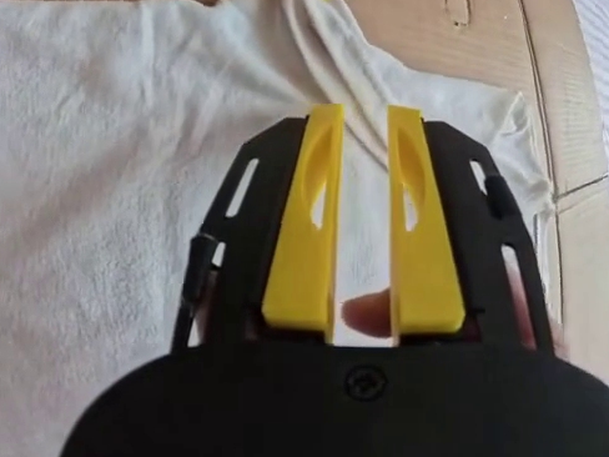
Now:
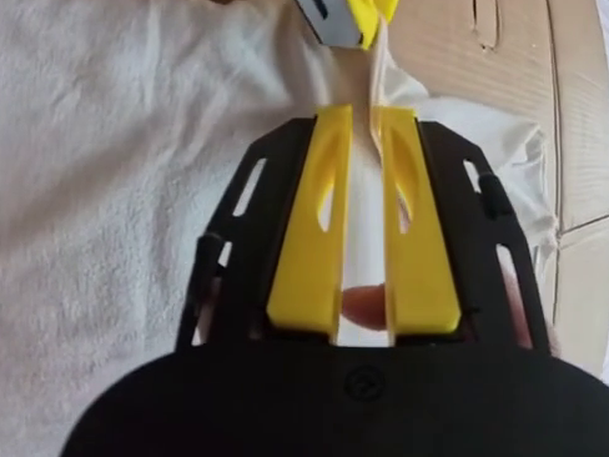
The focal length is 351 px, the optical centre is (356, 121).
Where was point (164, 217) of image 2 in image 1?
[174, 207]
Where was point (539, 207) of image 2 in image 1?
[532, 174]
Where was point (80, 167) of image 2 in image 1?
[89, 166]
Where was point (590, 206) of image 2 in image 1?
[583, 170]
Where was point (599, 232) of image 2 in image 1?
[595, 195]
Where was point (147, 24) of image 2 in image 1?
[141, 25]
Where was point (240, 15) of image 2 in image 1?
[227, 11]
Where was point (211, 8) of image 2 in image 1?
[199, 7]
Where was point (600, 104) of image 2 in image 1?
[579, 71]
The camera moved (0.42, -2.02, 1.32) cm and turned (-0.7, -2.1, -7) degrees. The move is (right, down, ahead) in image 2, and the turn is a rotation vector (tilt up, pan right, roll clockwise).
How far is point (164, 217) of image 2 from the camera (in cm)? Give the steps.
Same point in image 1: (174, 207)
Lens distortion: too large to triangulate
Depth by eye: about 18.1 cm
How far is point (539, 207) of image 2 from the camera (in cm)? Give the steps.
Same point in image 1: (532, 174)
Lens distortion: too large to triangulate
Depth by eye: about 42.1 cm
